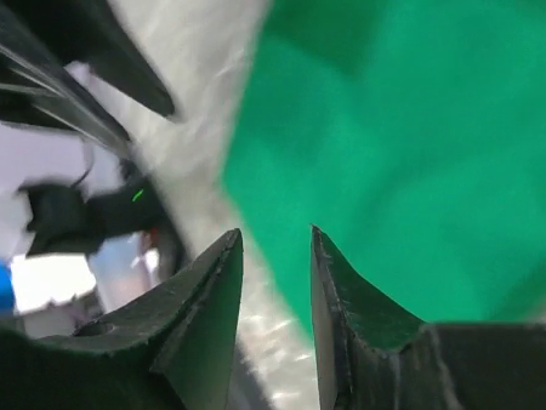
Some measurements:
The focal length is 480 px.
Operator: ok so the surface at <96, 29> and the surface at <373, 126>, which one is further away from the camera in this shot
Robot: The surface at <373, 126>
Operator: Camera-to-surface at <291, 387> range?
Robot: About 391 mm
Operator: Estimate how far from the lens the surface at <294, 63> is.
Robot: About 289 mm
Operator: Camera distance of the surface at <483, 115>?
Robot: About 186 mm
Operator: What's the distance to the surface at <407, 39> from the camera position?
Robot: About 209 mm
Operator: Looking at this photo, what's the depth of the surface at <210, 127>?
Robot: About 415 mm
